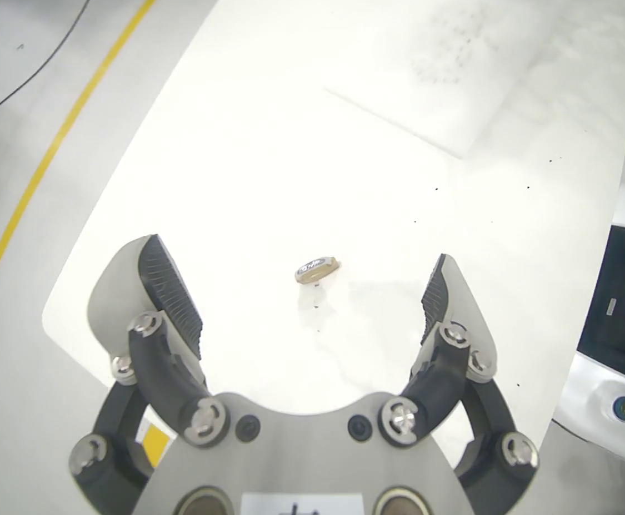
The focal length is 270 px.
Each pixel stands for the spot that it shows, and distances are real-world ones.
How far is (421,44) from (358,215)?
0.791 ft

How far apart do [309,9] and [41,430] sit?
1.959 meters

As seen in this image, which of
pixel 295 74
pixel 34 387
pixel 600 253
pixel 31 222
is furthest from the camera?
pixel 31 222

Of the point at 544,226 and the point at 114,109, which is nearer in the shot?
the point at 544,226

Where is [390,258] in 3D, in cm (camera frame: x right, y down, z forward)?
(8.4, 0.1, 28.8)

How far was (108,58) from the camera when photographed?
1.472m

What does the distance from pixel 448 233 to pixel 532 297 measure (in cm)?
10.2

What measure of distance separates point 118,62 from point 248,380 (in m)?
2.064

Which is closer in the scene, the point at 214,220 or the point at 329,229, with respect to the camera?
the point at 329,229

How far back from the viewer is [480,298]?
268 millimetres

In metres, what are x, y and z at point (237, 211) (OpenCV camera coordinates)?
(-0.093, -0.058, 0.327)

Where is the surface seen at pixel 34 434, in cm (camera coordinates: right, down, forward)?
(-135.6, 87.2, 118.5)

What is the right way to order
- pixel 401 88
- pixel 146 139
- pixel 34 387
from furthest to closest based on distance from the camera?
pixel 34 387
pixel 146 139
pixel 401 88

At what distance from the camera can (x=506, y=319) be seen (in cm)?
26.1

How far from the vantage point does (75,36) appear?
157.9cm

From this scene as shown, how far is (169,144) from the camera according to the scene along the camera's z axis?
0.364 m

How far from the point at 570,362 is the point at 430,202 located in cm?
20.8

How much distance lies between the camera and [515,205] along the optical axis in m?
0.273

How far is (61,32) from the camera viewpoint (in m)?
1.626

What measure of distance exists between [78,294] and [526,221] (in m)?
0.559

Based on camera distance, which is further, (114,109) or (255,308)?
(114,109)

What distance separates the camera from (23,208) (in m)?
1.420

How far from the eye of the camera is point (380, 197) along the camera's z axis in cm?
29.9
